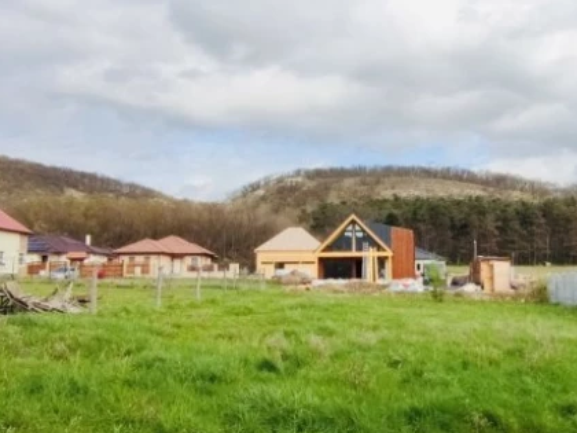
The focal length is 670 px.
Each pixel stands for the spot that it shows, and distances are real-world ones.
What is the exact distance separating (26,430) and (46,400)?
2.22 ft

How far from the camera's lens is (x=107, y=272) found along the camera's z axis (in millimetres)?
55490

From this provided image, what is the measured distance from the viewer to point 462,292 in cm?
3125

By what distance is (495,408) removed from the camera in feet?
18.5

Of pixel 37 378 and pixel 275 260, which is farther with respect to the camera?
pixel 275 260

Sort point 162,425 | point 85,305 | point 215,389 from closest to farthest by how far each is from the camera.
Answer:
point 162,425, point 215,389, point 85,305

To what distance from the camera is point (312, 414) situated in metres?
5.66

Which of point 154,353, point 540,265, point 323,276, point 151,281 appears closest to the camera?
point 154,353

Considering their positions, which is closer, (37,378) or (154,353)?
(37,378)

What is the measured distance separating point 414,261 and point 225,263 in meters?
26.5

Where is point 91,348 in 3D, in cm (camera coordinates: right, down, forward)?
(-233, 162, 871)

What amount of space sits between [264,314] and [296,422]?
9.99m

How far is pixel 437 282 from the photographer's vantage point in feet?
116

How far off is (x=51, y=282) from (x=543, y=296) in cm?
2494

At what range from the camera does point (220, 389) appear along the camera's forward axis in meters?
6.54

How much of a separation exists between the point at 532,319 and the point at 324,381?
1196 cm

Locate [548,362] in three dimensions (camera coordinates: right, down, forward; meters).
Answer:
(3.01, 1.70, 7.30)

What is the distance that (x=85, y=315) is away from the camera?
1385 cm

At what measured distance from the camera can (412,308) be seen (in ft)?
70.2

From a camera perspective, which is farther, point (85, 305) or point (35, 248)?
point (35, 248)

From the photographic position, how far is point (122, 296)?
2463 centimetres

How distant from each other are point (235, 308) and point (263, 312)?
1276mm

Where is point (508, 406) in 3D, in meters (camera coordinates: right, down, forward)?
(1.99, 1.73, 5.76)
